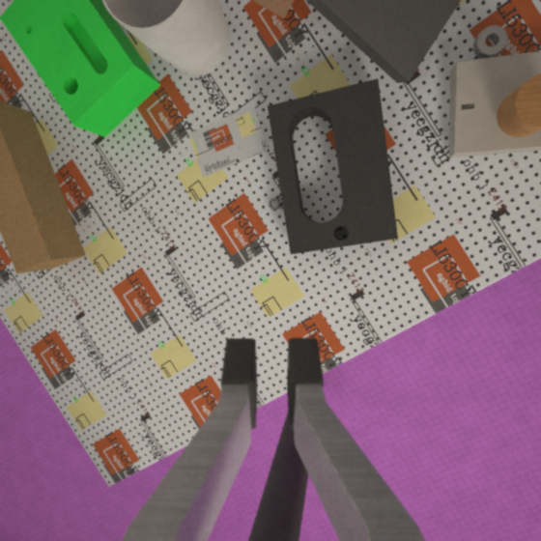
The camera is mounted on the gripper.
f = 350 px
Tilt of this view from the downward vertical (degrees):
14
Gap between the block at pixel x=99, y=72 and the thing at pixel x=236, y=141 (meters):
0.068
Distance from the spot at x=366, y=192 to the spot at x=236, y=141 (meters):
0.164
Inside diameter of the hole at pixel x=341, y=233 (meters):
0.015
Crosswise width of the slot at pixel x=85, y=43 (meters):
0.017
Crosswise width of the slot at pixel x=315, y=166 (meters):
0.045
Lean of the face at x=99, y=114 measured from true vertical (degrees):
0
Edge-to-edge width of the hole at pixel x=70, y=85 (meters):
0.018
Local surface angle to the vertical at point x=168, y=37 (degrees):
1
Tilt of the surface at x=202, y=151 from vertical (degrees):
90
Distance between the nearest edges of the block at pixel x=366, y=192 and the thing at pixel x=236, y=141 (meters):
0.012
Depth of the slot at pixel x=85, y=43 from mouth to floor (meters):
0.015
